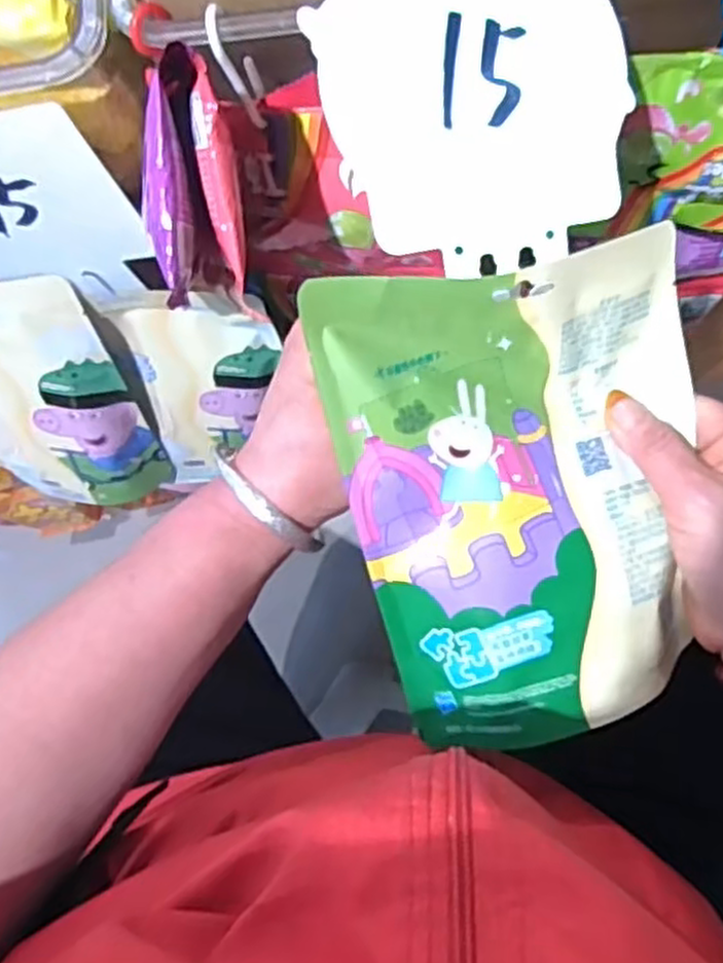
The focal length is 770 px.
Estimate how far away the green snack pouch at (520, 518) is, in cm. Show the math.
Opposite edges: (496, 277), (496, 749)
Actual span ≈ 19.8 cm
Apparent span = 749 − 277 = 472 px
Distance from the camera = focal length × actual span ÷ apparent span = 770 × 19.8 ÷ 472 = 32.3 cm
